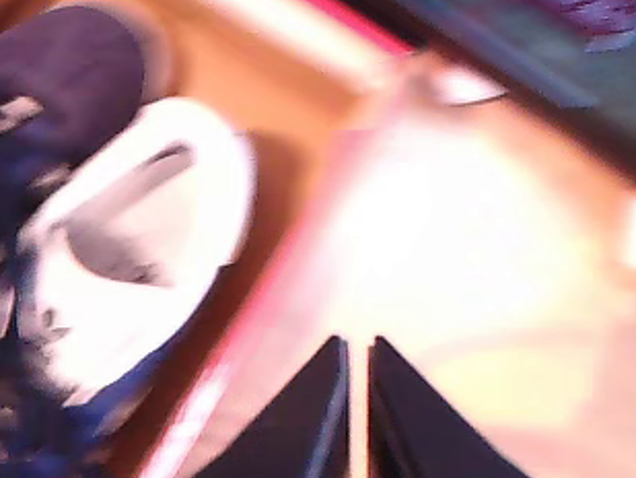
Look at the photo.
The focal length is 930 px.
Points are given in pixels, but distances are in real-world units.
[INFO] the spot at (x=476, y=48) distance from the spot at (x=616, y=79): 58 millimetres
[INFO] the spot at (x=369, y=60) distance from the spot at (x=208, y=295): 116 millimetres
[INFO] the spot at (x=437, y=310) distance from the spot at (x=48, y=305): 194 millimetres
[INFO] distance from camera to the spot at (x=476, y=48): 366 millimetres
